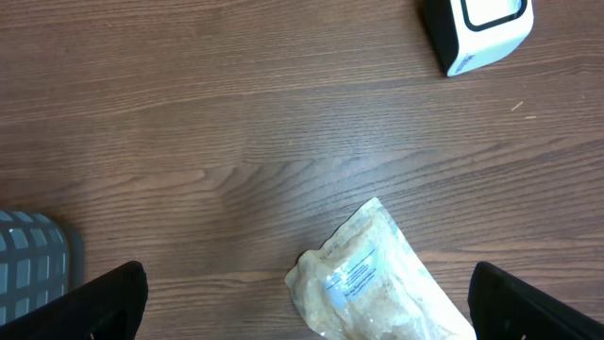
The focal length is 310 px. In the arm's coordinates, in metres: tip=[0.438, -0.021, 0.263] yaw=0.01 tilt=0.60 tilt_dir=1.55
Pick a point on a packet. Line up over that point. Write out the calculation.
Packet: at (368, 296)
Going straight down, the gripper lands at: (298, 232)
Error right in the picture ~ 0.076 m
Error up in the picture ~ -0.065 m
Picture right, in the arm's axes = (cos(yaw), sin(yaw)) = (cos(0.01), sin(0.01)) = (1.000, 0.010)
Picture up, in the arm's axes = (-sin(yaw), cos(yaw)) = (-0.010, 1.000)
Move = error right * picture right + error up * picture up = 0.076 * (1.000, 0.010) + (-0.065) * (-0.010, 1.000) = (0.077, -0.064) m
Target = tip + move = (0.438, -0.021) + (0.077, -0.064) = (0.515, -0.085) m
Length of the move = sqrt(0.077**2 + (-0.064)**2) = 0.100 m
Lined up to begin with (within 0.02 m)? 0.100 >= 0.02, so no
